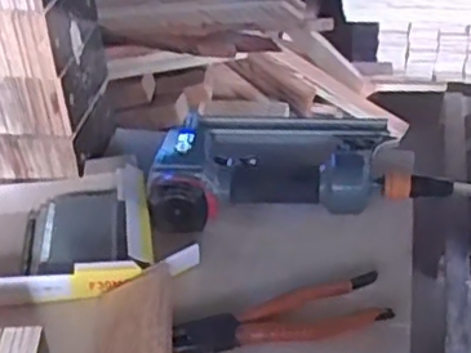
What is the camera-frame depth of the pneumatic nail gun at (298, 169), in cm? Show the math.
Edge pixels: (150, 215), (448, 181)
Real size across the view ≈ 28.6 cm
Apparent size = √((448 − 150)² + (215 − 181)²) = 300 px
Focal length ≈ 760 px
Depth = focal length × real size ÷ apparent size = 760 × 28.6 ÷ 300 = 72.5 cm
